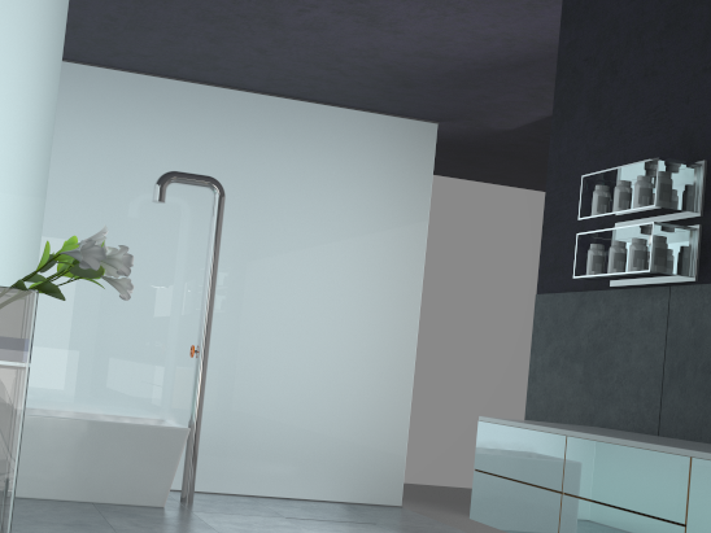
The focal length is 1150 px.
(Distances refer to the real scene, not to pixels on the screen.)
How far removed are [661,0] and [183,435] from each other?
500 cm

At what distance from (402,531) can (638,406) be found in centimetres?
370

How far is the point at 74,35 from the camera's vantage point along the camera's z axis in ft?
31.0

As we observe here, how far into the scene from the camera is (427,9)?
8.04 meters

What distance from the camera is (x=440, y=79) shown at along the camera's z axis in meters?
9.87

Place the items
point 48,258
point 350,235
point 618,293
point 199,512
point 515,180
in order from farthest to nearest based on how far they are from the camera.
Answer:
point 515,180 > point 350,235 > point 199,512 > point 618,293 > point 48,258

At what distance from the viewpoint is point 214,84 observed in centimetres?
1072

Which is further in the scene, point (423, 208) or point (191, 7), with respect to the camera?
point (423, 208)

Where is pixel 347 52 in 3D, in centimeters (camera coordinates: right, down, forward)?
(-7, -171, 927)

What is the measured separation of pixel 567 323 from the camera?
698cm

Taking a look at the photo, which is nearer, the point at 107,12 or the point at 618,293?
the point at 618,293

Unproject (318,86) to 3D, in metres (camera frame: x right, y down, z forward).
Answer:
(-0.34, -1.63, 10.45)

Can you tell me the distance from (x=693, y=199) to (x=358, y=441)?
5717 millimetres

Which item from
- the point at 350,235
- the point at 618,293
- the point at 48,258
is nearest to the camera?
the point at 48,258

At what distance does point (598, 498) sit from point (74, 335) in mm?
6209

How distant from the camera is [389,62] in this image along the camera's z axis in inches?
373

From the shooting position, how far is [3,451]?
551 cm

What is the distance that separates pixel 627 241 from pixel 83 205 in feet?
18.0

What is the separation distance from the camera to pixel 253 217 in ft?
35.4

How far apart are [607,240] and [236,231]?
15.9 ft

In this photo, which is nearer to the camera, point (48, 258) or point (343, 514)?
point (48, 258)

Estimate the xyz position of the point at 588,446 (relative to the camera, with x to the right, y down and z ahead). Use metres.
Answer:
(1.04, 0.81, 5.24)

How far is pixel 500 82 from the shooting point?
32.1ft
